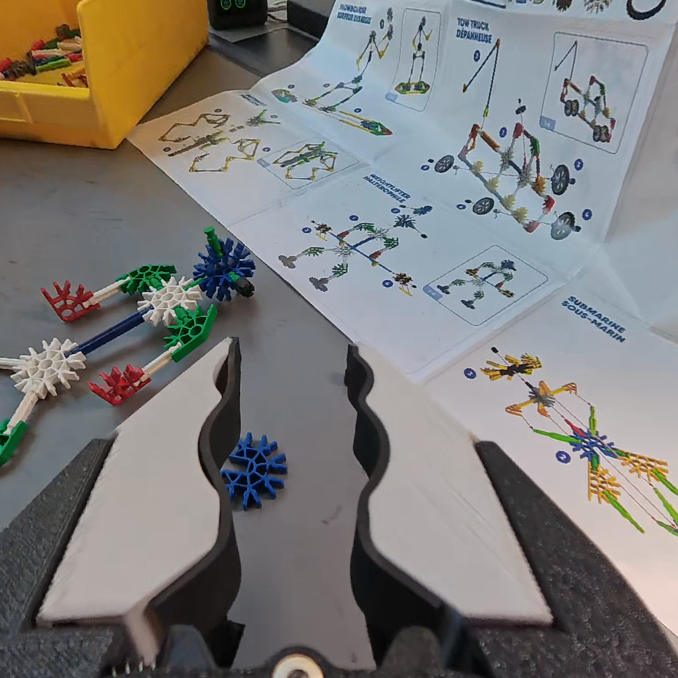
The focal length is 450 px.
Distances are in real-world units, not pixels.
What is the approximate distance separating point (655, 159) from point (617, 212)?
3.3cm

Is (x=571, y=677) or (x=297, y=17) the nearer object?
(x=571, y=677)

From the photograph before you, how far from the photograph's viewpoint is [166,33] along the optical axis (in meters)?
0.46

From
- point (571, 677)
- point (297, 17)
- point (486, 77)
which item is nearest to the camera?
point (571, 677)

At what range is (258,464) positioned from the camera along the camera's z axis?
204 mm

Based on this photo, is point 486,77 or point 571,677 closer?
point 571,677

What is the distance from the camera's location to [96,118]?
1.205ft

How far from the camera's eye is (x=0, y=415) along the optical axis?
0.714ft

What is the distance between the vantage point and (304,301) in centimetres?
29.1

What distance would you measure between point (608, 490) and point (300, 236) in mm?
243

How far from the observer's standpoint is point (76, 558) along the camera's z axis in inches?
2.45

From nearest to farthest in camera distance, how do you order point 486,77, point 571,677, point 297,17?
point 571,677, point 486,77, point 297,17

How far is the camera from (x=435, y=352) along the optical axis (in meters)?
0.27

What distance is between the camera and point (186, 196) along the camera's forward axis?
1.189 feet

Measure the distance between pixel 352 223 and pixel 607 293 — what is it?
17.3 centimetres

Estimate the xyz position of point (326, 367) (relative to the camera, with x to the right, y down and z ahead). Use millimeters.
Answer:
(-9, 19, 256)

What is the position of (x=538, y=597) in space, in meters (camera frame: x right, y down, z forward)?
(0.028, 0.038, 0.064)

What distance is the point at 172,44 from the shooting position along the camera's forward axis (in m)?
0.48

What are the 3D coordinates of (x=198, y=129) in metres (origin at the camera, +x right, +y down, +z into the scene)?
(-0.134, -0.189, 0.434)

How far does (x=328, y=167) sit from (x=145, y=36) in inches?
8.06

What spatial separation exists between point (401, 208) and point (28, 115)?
1.018ft

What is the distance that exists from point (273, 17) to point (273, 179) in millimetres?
392
